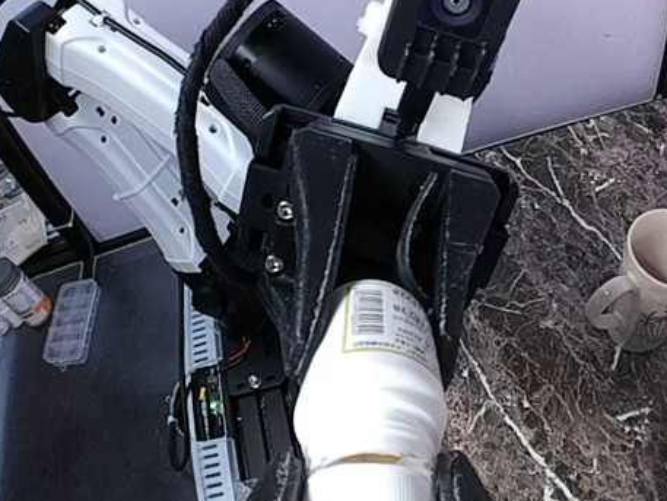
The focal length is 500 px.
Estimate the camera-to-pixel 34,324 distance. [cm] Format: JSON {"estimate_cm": 65.1}
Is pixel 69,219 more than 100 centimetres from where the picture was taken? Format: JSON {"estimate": false}
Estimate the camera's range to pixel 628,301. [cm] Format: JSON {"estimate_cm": 40.7}
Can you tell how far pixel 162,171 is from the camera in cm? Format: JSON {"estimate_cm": 40.8}
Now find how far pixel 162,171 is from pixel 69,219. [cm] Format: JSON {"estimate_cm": 35.5}
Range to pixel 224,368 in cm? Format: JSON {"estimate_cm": 55.4}
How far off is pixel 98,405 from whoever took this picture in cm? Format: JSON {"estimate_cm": 55.7}
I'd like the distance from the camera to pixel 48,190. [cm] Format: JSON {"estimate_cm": 62.6}
